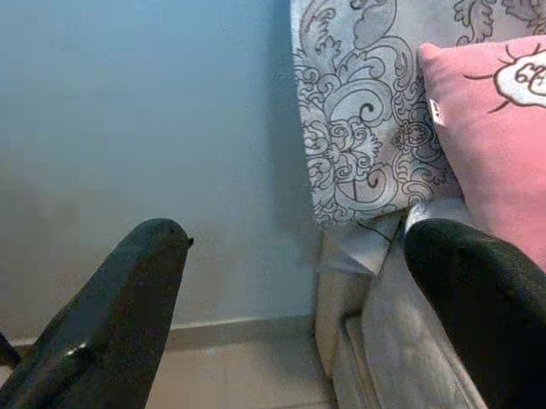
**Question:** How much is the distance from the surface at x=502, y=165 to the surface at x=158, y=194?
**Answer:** About 539 mm

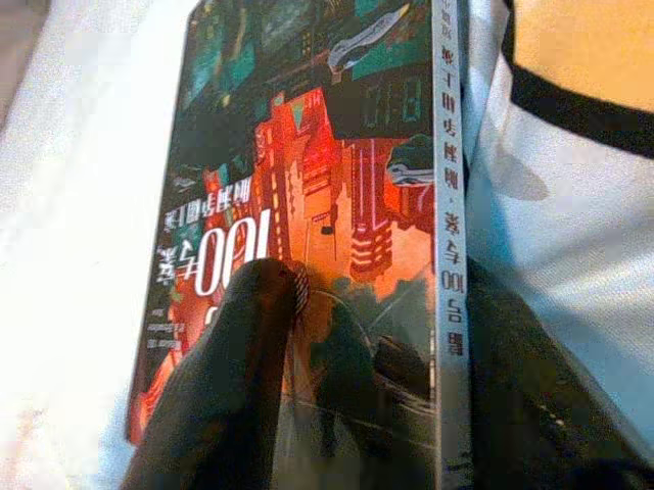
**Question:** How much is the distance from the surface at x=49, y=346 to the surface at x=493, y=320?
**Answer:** About 281 mm

